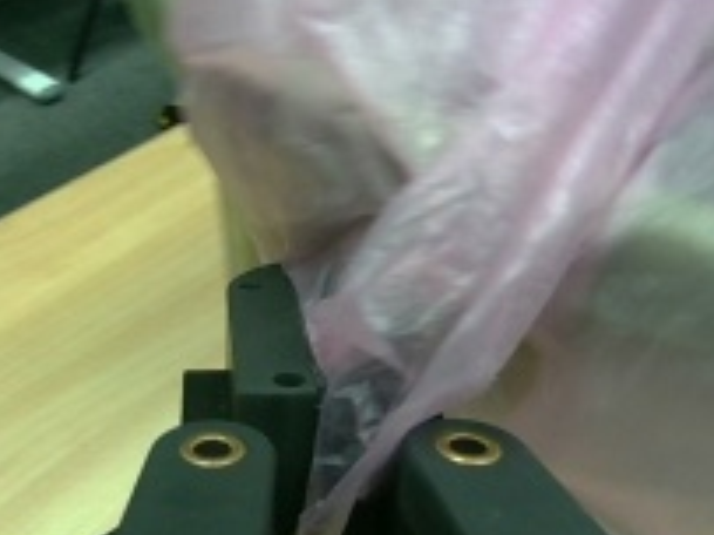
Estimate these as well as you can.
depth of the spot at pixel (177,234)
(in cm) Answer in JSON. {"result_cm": 37.6}
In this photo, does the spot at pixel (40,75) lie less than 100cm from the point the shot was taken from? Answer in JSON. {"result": false}
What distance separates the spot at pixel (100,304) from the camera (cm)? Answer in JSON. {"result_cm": 33.2}
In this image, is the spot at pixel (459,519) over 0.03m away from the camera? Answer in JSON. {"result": true}
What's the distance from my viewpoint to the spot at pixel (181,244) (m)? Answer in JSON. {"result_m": 0.370}
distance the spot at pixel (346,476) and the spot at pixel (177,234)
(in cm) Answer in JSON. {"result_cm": 30.6}
